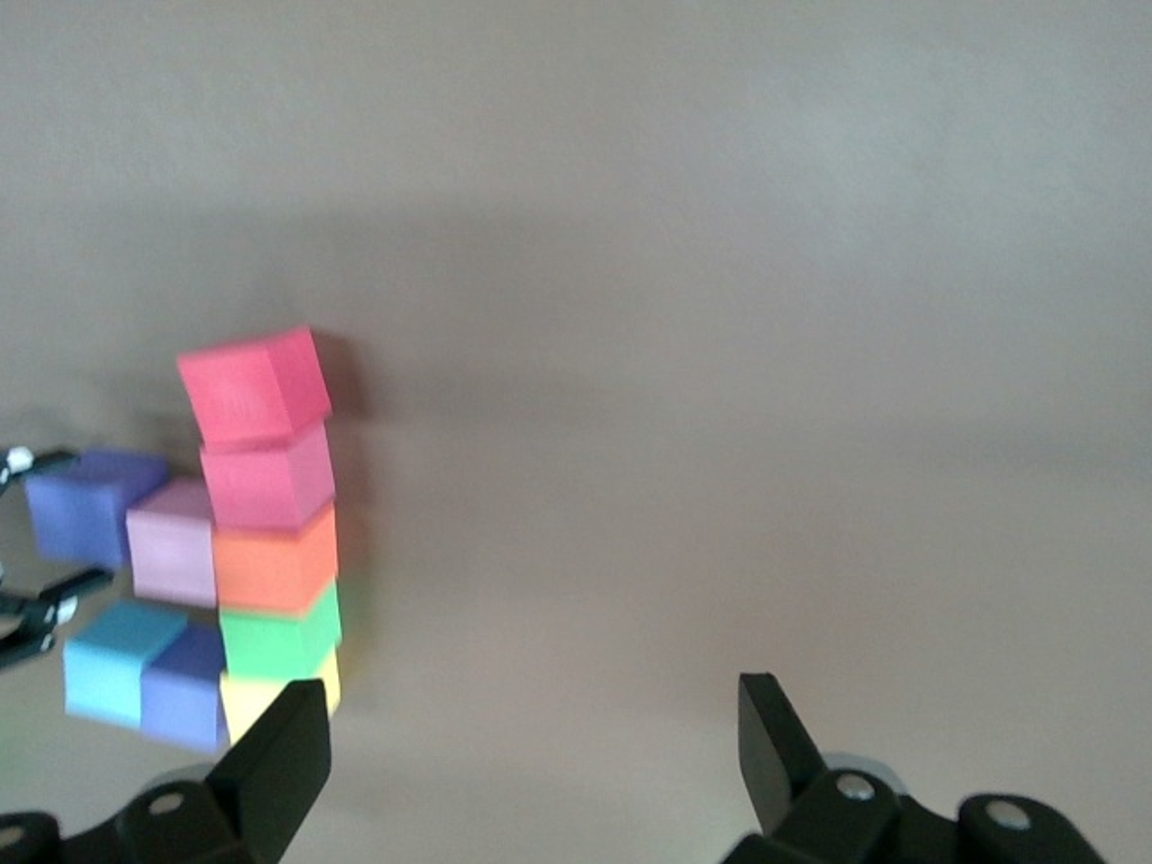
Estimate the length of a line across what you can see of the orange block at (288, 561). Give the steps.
Actual size ≈ 8.2 cm
Opposite edges: (215, 568), (336, 557)
Size in pixels = √((336 - 215)² + (568 - 557)²) = 121 px
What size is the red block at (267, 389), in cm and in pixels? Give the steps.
Actual size ≈ 8.0 cm
Opposite edges: (193, 406), (321, 377)
Size in pixels = √((321 - 193)² + (406 - 377)²) = 131 px
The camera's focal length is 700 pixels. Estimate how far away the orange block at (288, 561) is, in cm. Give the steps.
Depth = focal length · actual size / size in pixels = 700 · 8.2 / 121 = 47.4 cm
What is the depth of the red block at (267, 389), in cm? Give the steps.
Depth = focal length · actual size / size in pixels = 700 · 8.0 / 131 = 42.7 cm
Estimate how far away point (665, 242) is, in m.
0.437
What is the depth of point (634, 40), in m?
0.401
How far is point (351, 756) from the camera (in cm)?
60.8
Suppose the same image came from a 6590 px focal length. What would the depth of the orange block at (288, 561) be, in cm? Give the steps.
Depth = focal length · actual size / size in pixels = 6590 · 8.2 / 121 = 446.6 cm
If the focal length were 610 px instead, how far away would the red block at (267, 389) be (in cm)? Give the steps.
Depth = focal length · actual size / size in pixels = 610 · 8.0 / 131 = 37.3 cm
